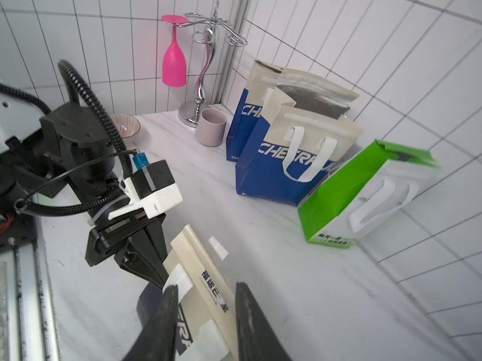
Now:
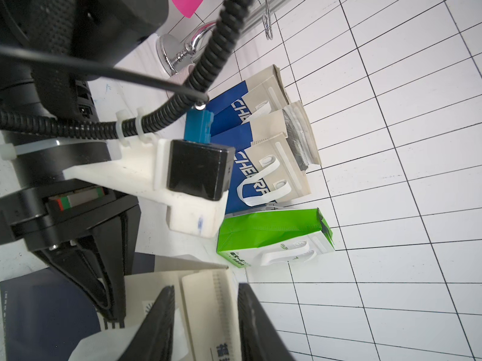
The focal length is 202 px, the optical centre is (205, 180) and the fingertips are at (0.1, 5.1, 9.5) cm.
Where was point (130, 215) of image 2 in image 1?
[150, 227]
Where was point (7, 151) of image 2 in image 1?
[92, 220]
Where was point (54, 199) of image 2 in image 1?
[104, 229]
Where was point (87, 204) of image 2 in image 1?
[121, 227]
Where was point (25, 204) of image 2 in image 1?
[93, 235]
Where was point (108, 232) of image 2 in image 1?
[140, 239]
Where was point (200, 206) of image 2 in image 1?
[150, 198]
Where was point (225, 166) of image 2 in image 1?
[156, 170]
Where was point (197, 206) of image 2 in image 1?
[150, 199]
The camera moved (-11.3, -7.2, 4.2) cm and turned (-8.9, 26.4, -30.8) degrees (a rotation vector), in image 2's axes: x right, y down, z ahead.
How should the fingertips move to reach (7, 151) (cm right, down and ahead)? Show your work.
Same point in image 1: (92, 220)
Lens distortion: small
With the camera's turn undone = (92, 220) rotated by (8.9, -26.4, 30.8) degrees = (-85, 69)
Disparity in x = -85 - 7 = -92 px
Pixels from centre = -85 - 205 = -290 px
Depth = (focal length · move right - pixels from centre · move ahead) / disparity = (202 · (-11.3) - (-290) · 4.2) / (-92) = (-2282.6 - (-1218)) / (-92) = -1064.6 / (-92) = 11.6 cm
Right of the camera = (x - centre x) · depth / focal length = (7 - 205) · 11.6 / 202 = -11.4 cm
Down from the camera = (y - centre y) · depth / focal length = (151 - 180) · 11.6 / 202 = -1.7 cm
From the fingertips = (right, down, depth) - fingertips = (-11.4, -1.7, 11.6) - (0.1, 5.1, 9.5) = (-11.5, -6.8, 2.1) cm
Between the fingers? no
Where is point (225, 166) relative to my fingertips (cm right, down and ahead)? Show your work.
Same point in image 1: (156, 170)
Lens distortion: small
With the camera's turn undone = (156, 170) rotated by (8.9, -26.4, 30.8) degrees = (64, 72)
Disparity in x = 64 - 225 = -161 px
Pixels from centre = 64 - 205 = -141 px
Depth = (focal length · move right - pixels from centre · move ahead) / disparity = (202 · (-11.3) - (-141) · 4.2) / (-161) = (-2282.6 - (-592.2)) / (-161) = -1690.4 / (-161) = 10.5 cm
Right of the camera = (x - centre x) · depth / focal length = (225 - 205) · 10.5 / 202 = 1.0 cm
Down from the camera = (y - centre y) · depth / focal length = (166 - 180) · 10.5 / 202 = -0.7 cm
From the fingertips = (right, down, depth) - fingertips = (1.0, -0.7, 10.5) - (0.1, 5.1, 9.5) = (0.9, -5.8, 1.0) cm
Between the fingers? no
